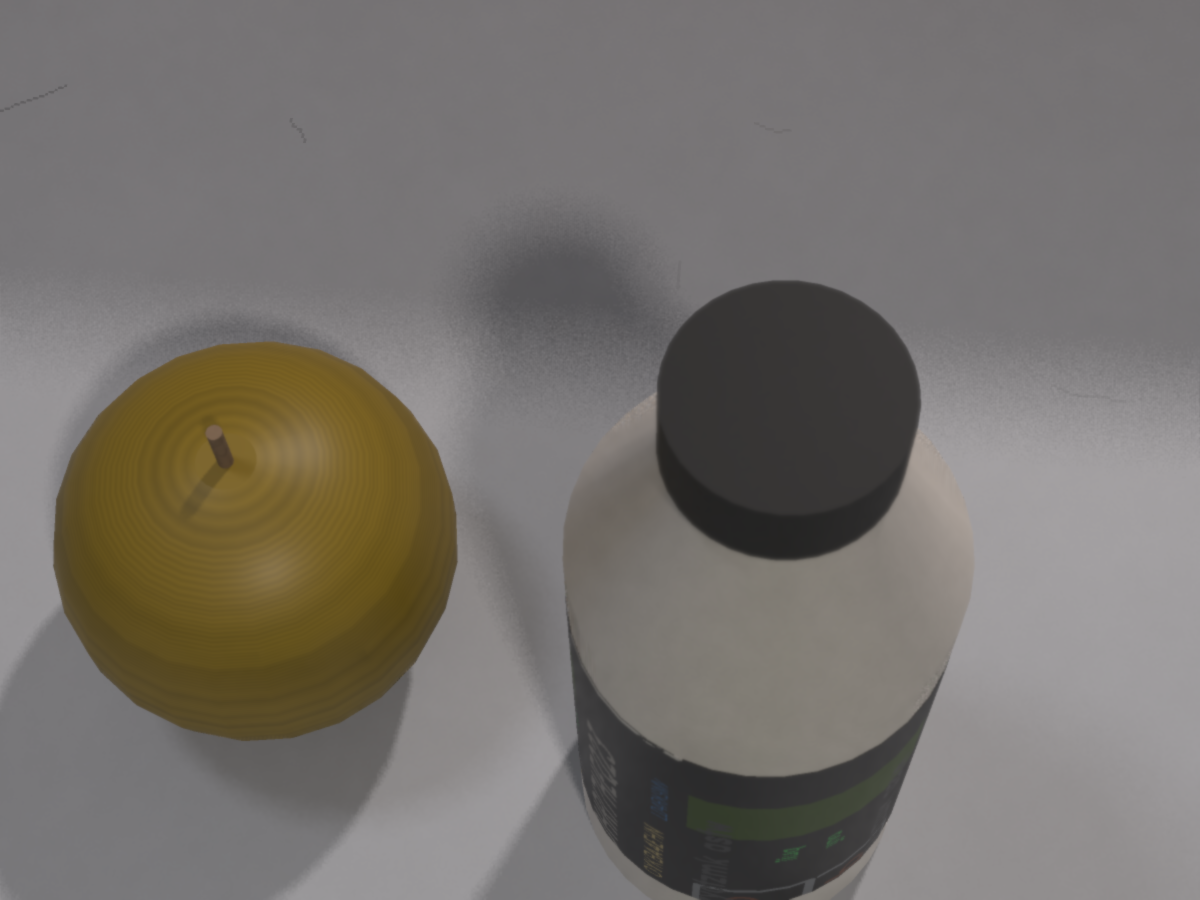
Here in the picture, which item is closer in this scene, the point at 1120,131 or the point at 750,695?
the point at 750,695

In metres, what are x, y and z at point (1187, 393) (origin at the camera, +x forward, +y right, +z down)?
(0.402, 0.111, -0.011)

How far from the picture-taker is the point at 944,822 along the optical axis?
36.7 cm

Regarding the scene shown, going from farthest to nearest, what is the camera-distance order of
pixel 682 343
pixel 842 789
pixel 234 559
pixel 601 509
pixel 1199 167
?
pixel 1199 167 → pixel 234 559 → pixel 842 789 → pixel 601 509 → pixel 682 343

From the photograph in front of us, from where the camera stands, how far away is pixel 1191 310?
16.14 inches

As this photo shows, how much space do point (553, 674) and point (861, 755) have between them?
0.346ft

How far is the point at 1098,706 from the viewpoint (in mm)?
376

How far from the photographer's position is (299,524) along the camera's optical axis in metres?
0.329

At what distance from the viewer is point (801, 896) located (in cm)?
34.8

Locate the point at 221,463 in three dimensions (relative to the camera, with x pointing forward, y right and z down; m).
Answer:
(0.329, -0.058, 0.002)

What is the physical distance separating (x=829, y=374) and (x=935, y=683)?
2.41 inches

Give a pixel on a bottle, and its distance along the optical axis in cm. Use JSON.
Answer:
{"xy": [761, 600], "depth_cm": 25.5}

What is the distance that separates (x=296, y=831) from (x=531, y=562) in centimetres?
6.4

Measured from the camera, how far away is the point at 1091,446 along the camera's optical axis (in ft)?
1.305

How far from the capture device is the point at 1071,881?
0.362 m

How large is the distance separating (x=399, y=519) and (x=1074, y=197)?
0.162 m

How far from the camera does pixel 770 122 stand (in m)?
0.430

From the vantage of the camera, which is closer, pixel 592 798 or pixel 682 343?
pixel 682 343
